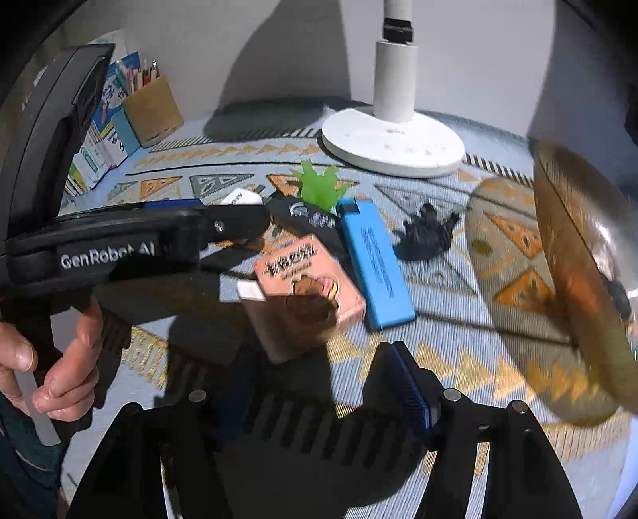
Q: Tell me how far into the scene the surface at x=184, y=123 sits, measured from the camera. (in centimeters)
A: Depth: 34.5 centimeters.
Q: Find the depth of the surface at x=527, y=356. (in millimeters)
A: Roughly 109 millimeters.
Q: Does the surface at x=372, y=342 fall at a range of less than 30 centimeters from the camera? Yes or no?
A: yes
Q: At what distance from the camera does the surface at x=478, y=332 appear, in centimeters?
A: Roughly 12.2 centimeters from the viewpoint.
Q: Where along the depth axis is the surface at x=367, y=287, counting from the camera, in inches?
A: Its depth is about 4.8 inches.
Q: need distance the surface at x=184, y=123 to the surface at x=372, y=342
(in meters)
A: They're about 0.494 meters apart.
